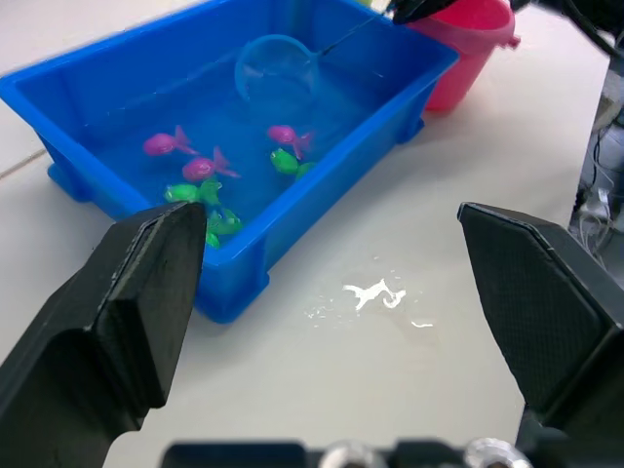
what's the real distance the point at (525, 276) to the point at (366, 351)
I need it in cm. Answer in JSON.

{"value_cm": 19.7}

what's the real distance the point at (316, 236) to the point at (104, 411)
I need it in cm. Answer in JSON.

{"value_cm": 24.3}

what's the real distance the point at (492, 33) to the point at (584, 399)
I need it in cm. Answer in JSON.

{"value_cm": 35.3}

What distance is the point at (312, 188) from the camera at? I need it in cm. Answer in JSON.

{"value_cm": 21.5}

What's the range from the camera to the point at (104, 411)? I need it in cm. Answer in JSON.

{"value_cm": 6.1}

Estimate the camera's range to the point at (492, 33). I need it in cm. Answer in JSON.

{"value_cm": 32.9}

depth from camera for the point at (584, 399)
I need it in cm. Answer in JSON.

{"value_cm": 6.2}

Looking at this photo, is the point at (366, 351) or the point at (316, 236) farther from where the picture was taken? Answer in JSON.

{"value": "point at (316, 236)"}

